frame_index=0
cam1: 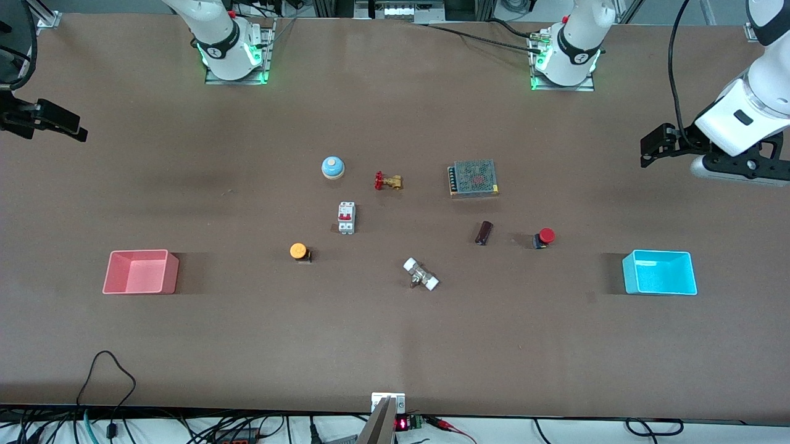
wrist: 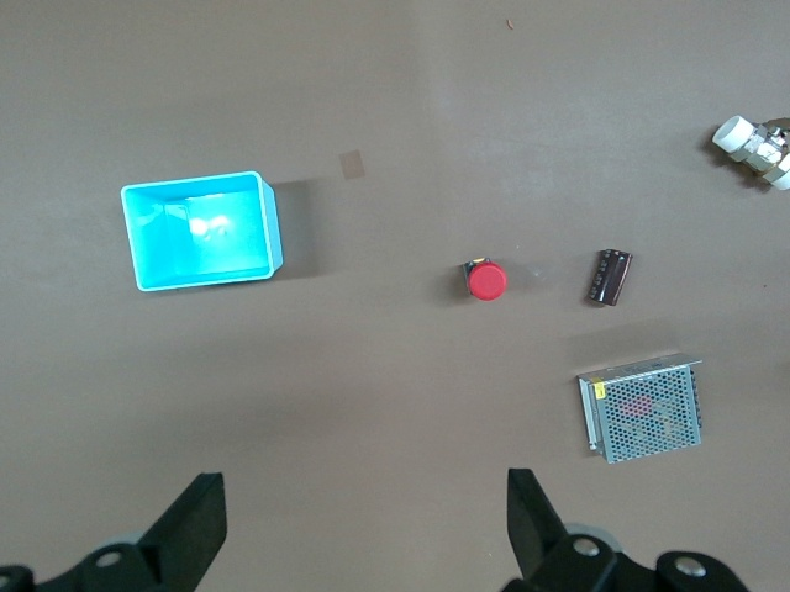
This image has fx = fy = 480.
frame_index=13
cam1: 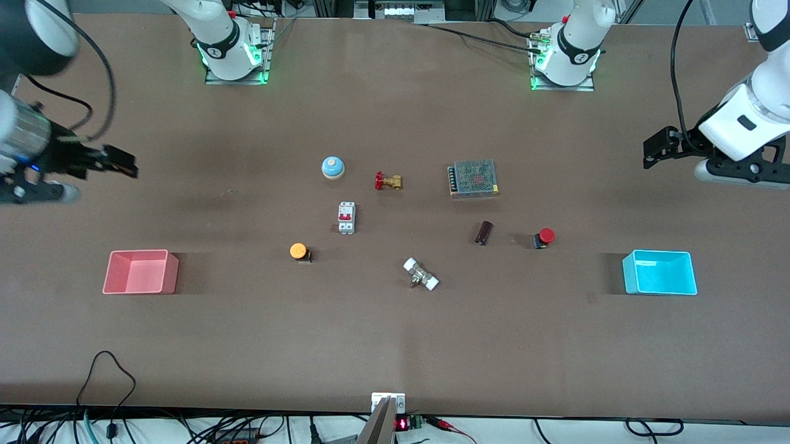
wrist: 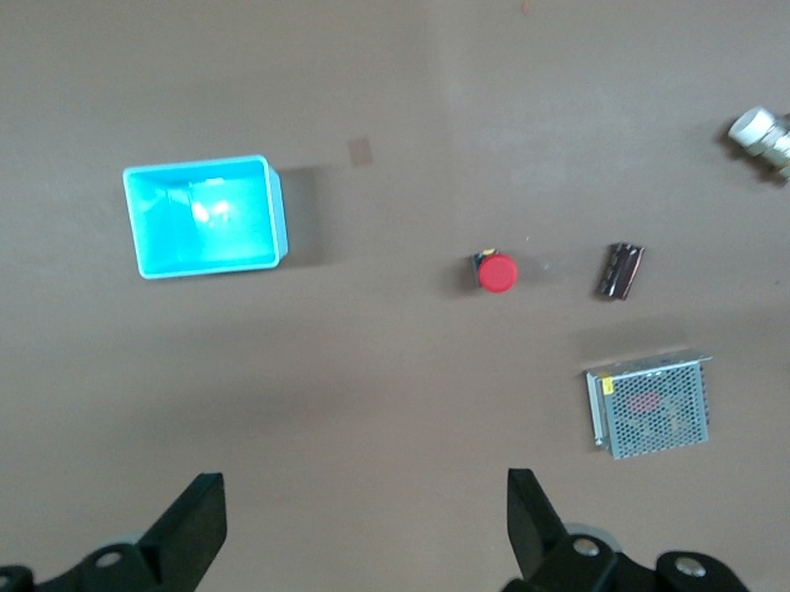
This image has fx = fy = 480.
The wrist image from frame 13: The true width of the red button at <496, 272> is 4 cm.
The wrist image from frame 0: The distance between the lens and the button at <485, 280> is 48 cm.
